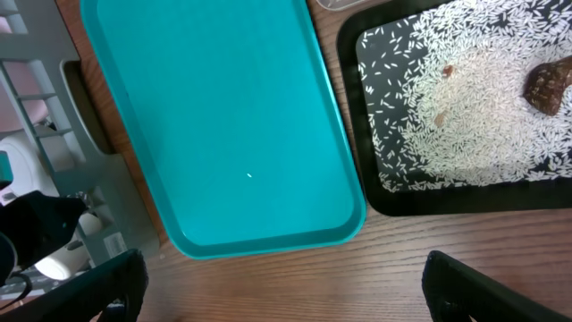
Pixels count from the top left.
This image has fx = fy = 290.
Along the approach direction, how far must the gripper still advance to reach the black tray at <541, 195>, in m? 0.144 m ahead.
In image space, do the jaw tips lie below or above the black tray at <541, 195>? The jaw tips appear below the black tray at <541, 195> in the picture.
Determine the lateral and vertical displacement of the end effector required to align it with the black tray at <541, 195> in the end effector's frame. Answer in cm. Go 22.3 cm to the right and 6.1 cm down.
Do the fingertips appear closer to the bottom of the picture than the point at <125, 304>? No.
